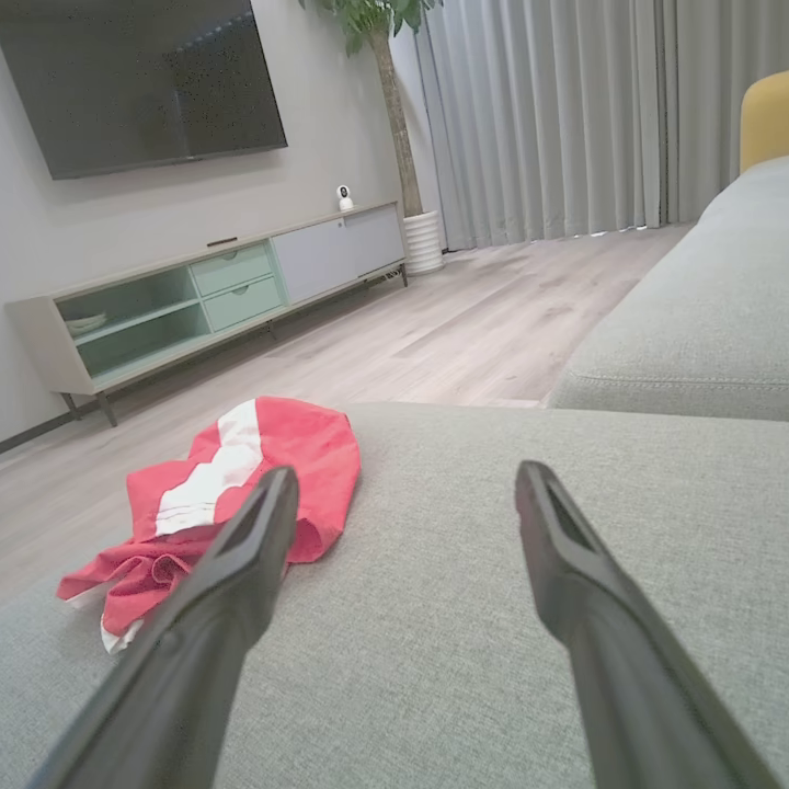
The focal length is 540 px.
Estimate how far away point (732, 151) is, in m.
2.961
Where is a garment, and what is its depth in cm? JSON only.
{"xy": [279, 431], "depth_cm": 46.9}
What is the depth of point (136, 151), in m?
2.186
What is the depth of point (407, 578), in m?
0.296
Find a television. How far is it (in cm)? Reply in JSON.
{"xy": [143, 83], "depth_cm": 217.9}
